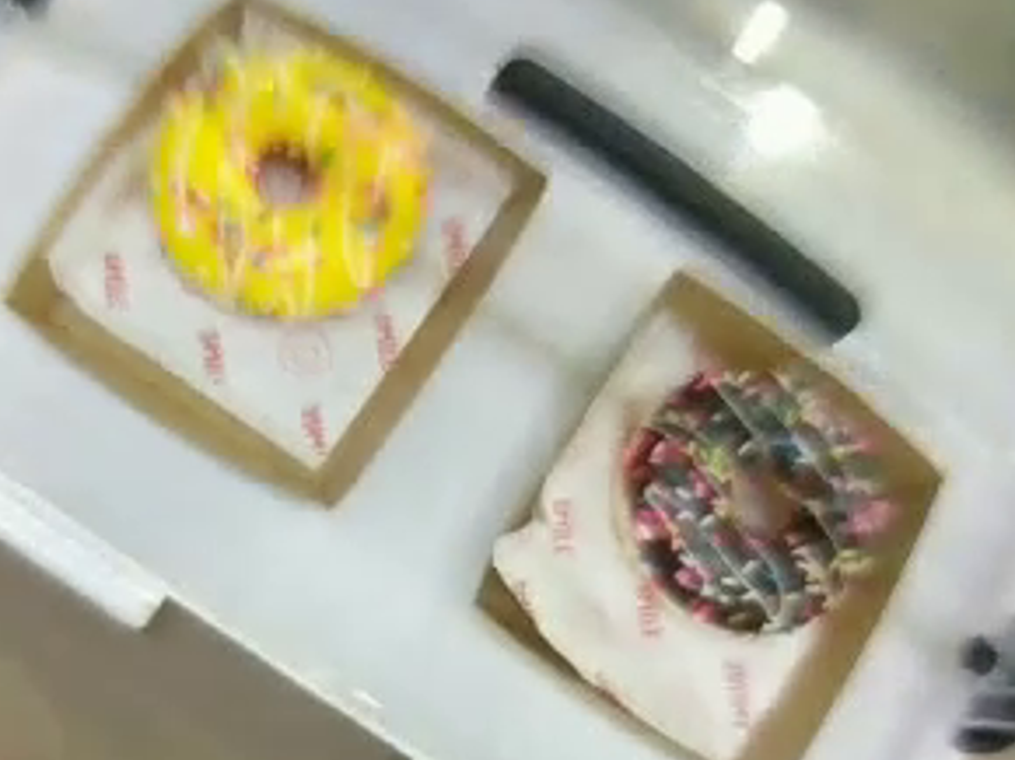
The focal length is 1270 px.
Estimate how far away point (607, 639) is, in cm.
44.6
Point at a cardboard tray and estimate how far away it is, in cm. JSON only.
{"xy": [736, 337], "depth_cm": 43.5}
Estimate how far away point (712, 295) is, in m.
0.427
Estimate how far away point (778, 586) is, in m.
0.421
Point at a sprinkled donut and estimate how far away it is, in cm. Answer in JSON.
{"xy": [754, 485], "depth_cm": 42.5}
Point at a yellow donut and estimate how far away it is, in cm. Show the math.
Location: (285, 169)
Edge pixels: (155, 183), (428, 183)
Apparent span = 428 − 155 = 273 px
Physical span ≈ 9.2 cm
Depth = focal length × physical span ÷ apparent span = 1270 × 9.2 ÷ 273 = 42.8 cm
